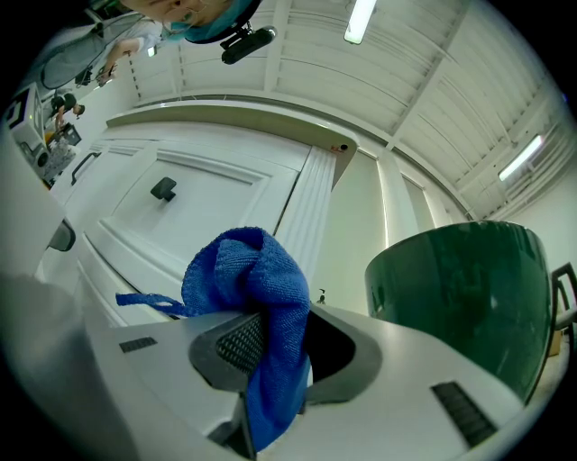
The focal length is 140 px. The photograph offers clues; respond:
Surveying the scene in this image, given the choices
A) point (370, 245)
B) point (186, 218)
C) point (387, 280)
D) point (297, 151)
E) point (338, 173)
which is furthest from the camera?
point (370, 245)

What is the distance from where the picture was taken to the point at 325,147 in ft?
0.76

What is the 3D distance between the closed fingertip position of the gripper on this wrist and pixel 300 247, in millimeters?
59

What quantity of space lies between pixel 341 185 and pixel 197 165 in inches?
52.40

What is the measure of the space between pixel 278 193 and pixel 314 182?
6.0cm

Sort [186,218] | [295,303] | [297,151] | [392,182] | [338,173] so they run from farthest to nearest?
[392,182], [338,173], [297,151], [186,218], [295,303]

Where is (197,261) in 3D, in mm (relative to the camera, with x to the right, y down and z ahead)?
(-71, 20, 93)

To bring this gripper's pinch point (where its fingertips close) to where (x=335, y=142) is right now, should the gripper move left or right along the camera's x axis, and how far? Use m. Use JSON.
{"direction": "right", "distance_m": 0.096}

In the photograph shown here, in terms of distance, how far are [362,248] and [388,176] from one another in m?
1.17

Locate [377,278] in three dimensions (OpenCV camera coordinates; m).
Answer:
(0.304, 0.149, 0.408)

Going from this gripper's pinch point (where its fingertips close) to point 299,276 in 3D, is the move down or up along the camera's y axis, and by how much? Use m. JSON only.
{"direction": "up", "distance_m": 0.027}

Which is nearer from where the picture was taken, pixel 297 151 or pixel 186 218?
pixel 186 218

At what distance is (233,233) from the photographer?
93 millimetres

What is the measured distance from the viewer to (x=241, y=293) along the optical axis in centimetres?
8.0

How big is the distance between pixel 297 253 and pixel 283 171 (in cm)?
12.3

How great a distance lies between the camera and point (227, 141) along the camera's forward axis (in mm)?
204

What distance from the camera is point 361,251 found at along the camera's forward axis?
3.237 ft

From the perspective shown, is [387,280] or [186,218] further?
[387,280]

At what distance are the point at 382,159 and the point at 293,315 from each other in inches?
92.79

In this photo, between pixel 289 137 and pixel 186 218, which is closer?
pixel 186 218

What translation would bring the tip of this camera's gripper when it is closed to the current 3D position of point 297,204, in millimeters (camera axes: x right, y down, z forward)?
(17, -91, 60)

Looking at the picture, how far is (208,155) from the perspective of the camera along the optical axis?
175mm

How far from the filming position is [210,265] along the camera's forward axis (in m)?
0.10

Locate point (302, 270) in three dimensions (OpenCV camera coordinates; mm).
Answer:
(14, 36, 134)

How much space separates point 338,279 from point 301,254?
2.683 ft

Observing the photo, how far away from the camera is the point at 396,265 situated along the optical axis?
323 millimetres

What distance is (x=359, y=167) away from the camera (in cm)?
148.3
